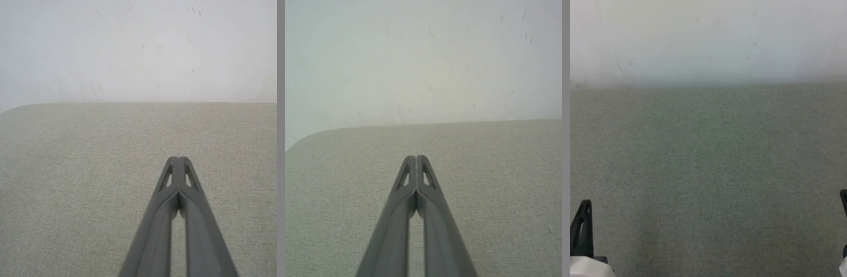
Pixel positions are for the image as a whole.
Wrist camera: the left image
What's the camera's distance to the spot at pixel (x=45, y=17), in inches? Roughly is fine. 26 in
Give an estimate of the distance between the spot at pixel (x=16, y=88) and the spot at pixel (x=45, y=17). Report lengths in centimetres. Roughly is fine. 38 cm
